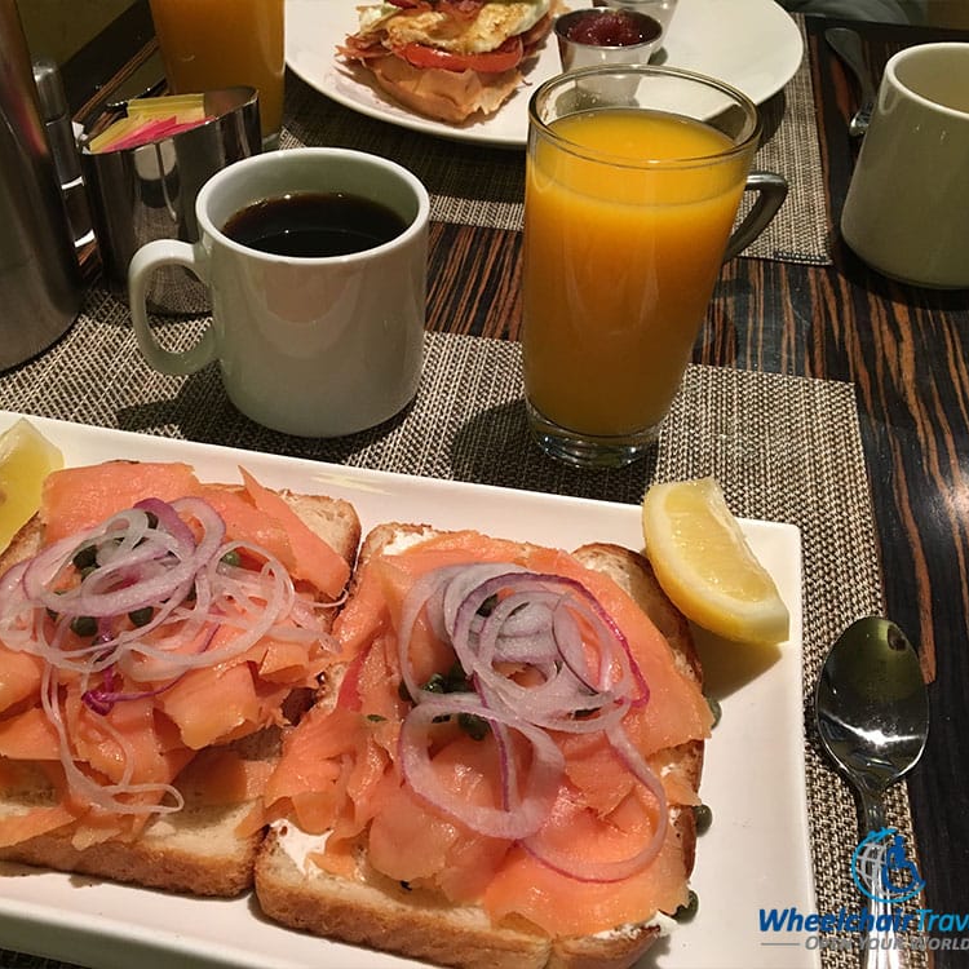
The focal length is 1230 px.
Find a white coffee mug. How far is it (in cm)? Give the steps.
Location: (301, 301)
Edge pixels: (237, 162), (366, 428)
Size in the image = sqrt((366 - 237)^2 + (428 - 162)^2) = 296 px
True size: about 10.1 cm
Distance = focal length * true size / size in the image = 1230 * 10.1 / 296 = 42.0 cm
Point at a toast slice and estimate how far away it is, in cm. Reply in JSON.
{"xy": [164, 837], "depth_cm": 31.4}
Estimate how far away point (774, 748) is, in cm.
33.3
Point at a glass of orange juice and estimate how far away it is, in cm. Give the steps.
Location: (627, 247)
Edge pixels: (576, 464), (666, 69)
Size in the image = sqrt((666 - 576)^2 + (464 - 69)^2) = 405 px
True size: about 13.3 cm
Distance = focal length * true size / size in the image = 1230 * 13.3 / 405 = 40.4 cm
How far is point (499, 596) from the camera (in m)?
0.334
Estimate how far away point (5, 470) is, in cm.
39.3
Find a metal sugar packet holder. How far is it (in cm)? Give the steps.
Location: (166, 193)
Edge pixels: (111, 288), (233, 87)
Size in the image = sqrt((233 - 111)^2 + (288 - 87)^2) = 235 px
True size: about 9.3 cm
Distance = focal length * true size / size in the image = 1230 * 9.3 / 235 = 48.7 cm
